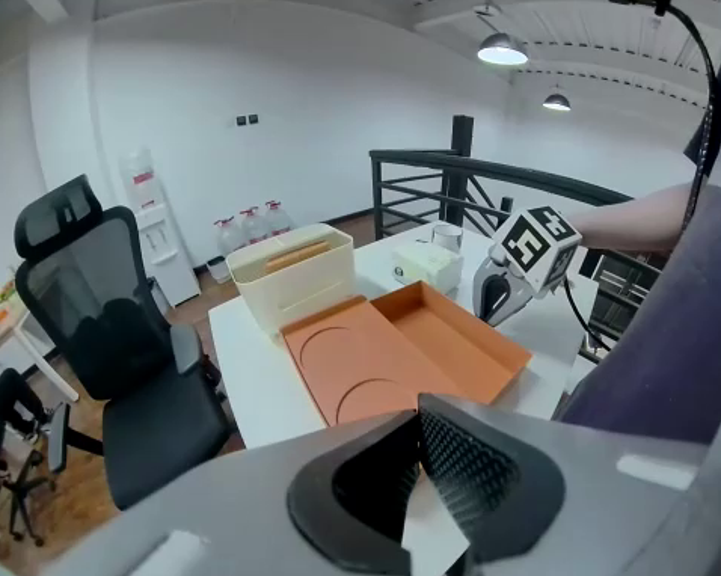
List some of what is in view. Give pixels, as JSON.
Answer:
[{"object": "box", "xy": [427, 347]}]

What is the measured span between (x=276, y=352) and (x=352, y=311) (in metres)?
0.158

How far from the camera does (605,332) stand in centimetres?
62.8

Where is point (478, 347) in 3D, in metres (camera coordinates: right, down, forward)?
(0.188, 0.098, 0.326)

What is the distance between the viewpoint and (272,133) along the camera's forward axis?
182.4cm

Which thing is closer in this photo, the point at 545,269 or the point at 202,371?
the point at 545,269

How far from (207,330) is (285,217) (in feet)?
3.909

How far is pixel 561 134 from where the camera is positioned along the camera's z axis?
1925 millimetres

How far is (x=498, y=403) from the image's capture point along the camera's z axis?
253 millimetres

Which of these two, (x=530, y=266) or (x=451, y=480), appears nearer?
(x=451, y=480)

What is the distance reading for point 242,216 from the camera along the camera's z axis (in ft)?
6.469

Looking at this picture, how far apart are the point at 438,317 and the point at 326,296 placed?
20.6 centimetres

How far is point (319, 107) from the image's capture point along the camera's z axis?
1.869 m

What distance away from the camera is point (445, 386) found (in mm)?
223

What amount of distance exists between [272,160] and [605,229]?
235.0 centimetres

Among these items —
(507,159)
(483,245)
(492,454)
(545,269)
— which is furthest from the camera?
(507,159)

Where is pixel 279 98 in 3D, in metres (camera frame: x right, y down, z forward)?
(-0.791, -1.672, 1.703)

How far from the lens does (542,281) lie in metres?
0.202
